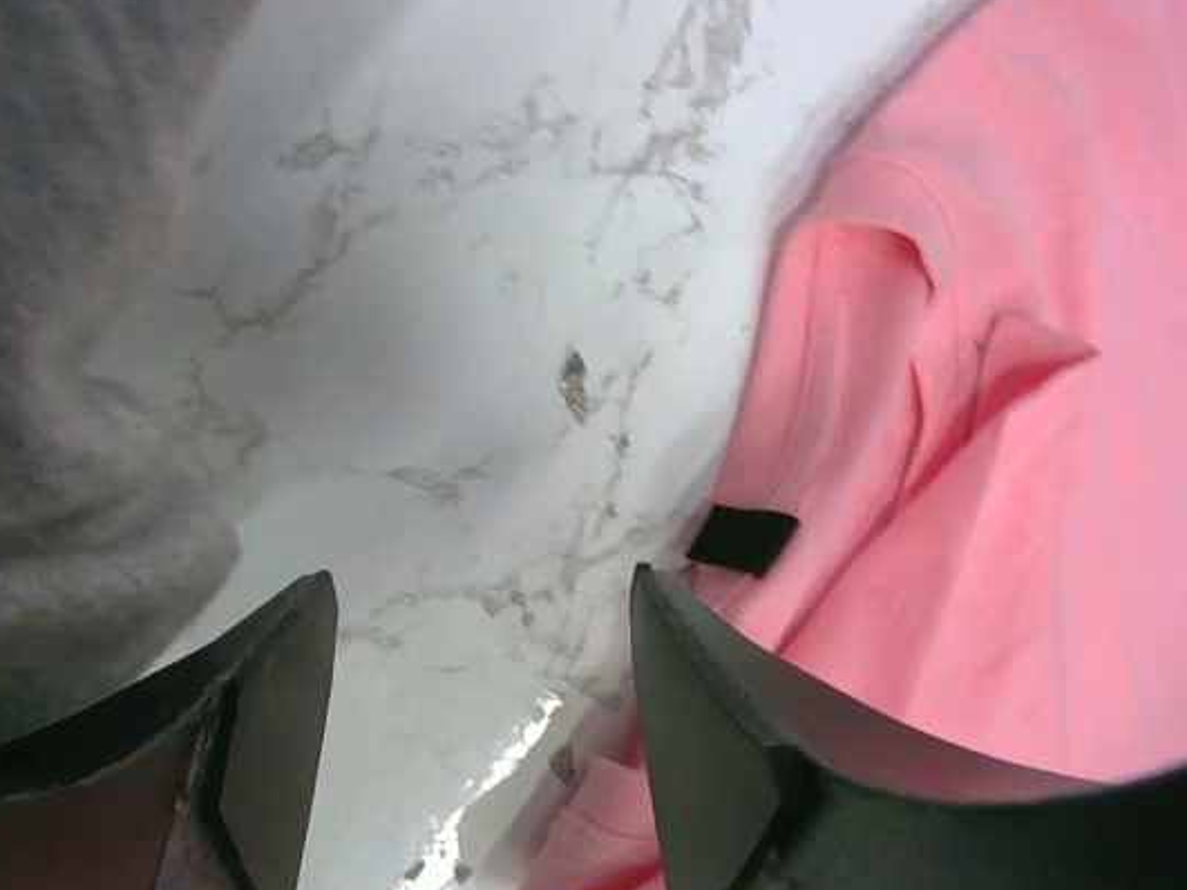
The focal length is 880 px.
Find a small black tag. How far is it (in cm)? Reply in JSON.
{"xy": [741, 540], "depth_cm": 19.4}
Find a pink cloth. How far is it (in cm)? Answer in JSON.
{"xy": [964, 414], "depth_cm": 23.1}
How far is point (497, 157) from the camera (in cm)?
17.3
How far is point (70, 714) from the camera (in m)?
0.09
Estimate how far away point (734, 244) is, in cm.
19.9
